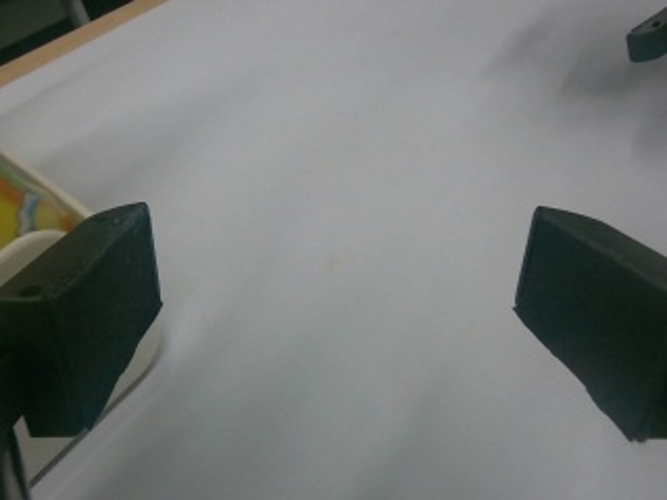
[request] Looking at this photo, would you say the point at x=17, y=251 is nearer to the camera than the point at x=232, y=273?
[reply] yes
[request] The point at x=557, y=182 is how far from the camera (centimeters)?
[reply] 24.4 centimetres
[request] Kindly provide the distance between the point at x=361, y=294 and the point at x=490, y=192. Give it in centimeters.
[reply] 9.4 centimetres
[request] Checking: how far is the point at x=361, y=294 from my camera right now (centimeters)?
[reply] 20.2 centimetres
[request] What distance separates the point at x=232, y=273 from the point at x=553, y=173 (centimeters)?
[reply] 17.7 centimetres
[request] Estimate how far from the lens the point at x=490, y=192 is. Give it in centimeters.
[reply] 24.1 centimetres
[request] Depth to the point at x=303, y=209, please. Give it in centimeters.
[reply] 24.1 centimetres
